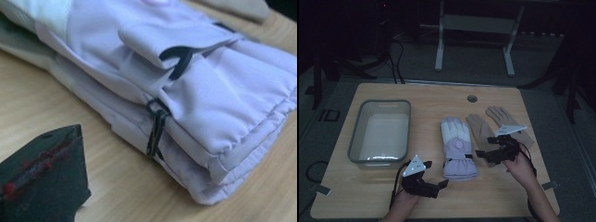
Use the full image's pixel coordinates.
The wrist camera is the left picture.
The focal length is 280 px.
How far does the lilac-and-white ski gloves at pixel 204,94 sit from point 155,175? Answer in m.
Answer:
0.059 m
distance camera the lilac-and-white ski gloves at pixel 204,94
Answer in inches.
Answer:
5.4 in
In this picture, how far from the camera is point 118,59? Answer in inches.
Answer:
6.7 in
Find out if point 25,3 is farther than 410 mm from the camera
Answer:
No
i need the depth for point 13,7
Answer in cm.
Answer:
20.0 cm
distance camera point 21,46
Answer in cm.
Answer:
21.9 cm
